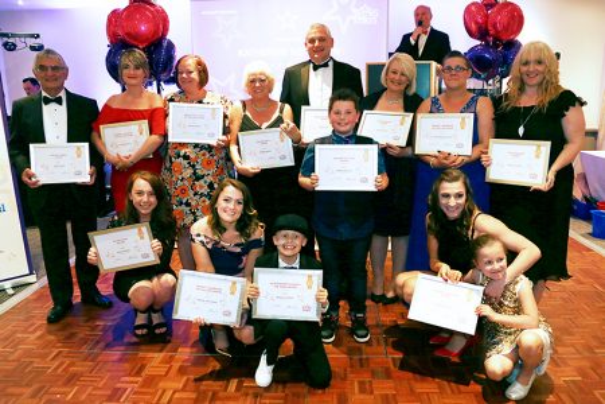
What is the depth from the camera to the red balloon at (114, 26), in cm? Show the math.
Opposite edges: (113, 9), (113, 44)
Actual size parallel to the image plane ≈ 32.0 cm
Size in the image = 44 − 9 = 35 px
Focal length ≈ 520 px
Depth = focal length × actual size ÷ size in the image = 520 × 32.0 ÷ 35 = 475.4 cm
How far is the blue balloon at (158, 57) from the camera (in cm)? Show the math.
Opposite edges: (164, 37), (164, 82)
Actual size parallel to the image plane ≈ 40.3 cm
Size in the image = 82 − 37 = 45 px
Depth = focal length × actual size ÷ size in the image = 520 × 40.3 ÷ 45 = 465.7 cm
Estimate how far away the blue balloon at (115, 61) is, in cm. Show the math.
Opposite edges: (125, 42), (112, 79)
Actual size parallel to the image plane ≈ 34.4 cm
Size in the image = √((125 − 112)² + (79 − 42)²) = 39 px
Depth = focal length × actual size ÷ size in the image = 520 × 34.4 ÷ 39 = 458.7 cm
